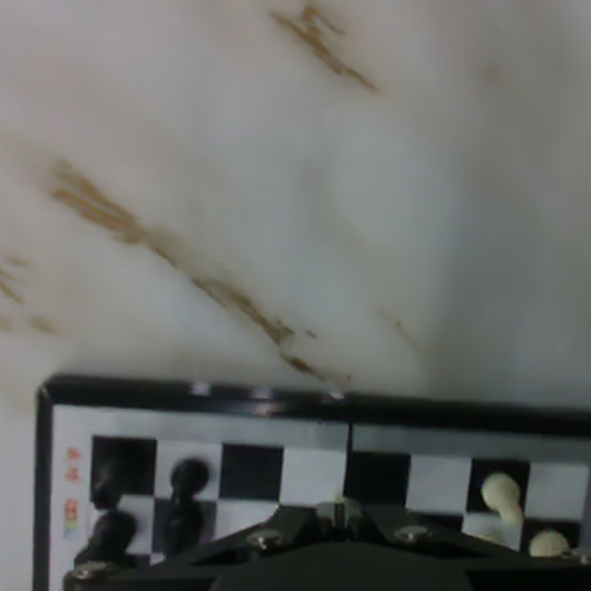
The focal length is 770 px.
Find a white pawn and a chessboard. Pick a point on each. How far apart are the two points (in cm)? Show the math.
White pawn: pixel (499, 487), depth ≈ 27.5 cm
Chessboard: pixel (298, 449), depth ≈ 27.3 cm
Offset in the image plane ≈ 7.2 cm
Depth offset = 27.5 - 27.3 = 0.2 cm
Distance = √(offset in the image plane² + depth offset²) = √(7.2² + 0.2²) = 7.2 cm
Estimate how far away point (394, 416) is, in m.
0.274
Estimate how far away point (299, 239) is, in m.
0.272
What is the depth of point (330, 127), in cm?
26.5
